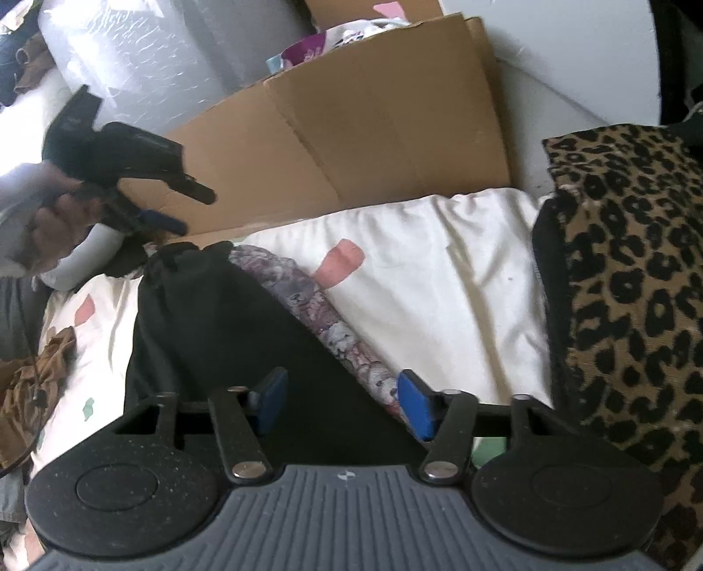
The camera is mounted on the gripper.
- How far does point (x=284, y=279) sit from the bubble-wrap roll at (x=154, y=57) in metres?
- 0.451 m
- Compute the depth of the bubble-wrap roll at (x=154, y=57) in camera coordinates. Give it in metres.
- 0.351 m
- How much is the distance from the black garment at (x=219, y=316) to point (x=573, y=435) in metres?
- 0.345 m
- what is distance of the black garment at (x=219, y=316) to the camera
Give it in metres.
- 0.343 m
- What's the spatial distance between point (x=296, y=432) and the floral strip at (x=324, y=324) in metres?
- 0.099 m
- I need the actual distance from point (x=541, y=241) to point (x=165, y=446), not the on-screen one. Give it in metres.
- 0.276 m
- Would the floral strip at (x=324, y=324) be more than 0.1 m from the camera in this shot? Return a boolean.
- true
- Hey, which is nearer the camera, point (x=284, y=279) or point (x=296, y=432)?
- point (x=296, y=432)
